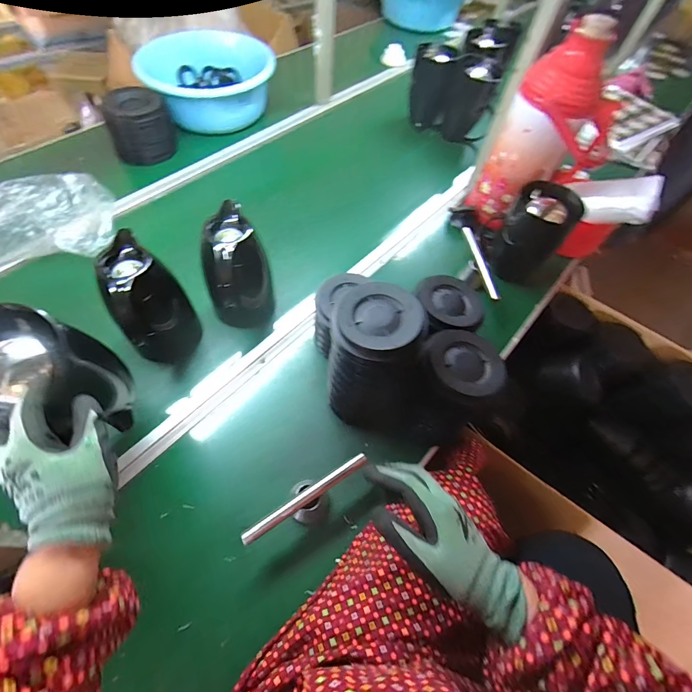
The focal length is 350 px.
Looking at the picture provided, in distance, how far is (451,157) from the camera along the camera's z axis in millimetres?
1178

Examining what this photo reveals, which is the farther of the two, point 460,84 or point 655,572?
point 460,84

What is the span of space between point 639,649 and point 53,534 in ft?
1.64

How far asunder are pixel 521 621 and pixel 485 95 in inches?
47.94

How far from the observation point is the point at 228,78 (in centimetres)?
117.4

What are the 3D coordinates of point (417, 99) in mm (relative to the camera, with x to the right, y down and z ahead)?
(226, -784, 1148)

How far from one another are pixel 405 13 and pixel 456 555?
203.6cm

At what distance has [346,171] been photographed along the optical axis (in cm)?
135.8

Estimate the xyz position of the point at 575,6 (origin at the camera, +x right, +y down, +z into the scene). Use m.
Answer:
(0.920, -1.363, 1.470)

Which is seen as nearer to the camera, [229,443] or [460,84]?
[229,443]

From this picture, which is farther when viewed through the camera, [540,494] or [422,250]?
[422,250]

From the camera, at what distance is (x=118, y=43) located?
140.9 centimetres

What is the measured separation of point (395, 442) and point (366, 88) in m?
1.20

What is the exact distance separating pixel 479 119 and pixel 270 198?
0.80m

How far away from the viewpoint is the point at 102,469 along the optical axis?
0.30 m

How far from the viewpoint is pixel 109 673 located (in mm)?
425

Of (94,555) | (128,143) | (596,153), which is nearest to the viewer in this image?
(94,555)

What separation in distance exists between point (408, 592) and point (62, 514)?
36.4 centimetres

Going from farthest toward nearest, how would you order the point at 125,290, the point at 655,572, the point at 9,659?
the point at 655,572
the point at 125,290
the point at 9,659

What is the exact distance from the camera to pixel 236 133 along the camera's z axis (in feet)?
3.59

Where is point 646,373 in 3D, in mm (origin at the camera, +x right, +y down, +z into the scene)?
(695, 65, 834)

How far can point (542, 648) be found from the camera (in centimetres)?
27.5

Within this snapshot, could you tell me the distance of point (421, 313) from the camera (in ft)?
1.51
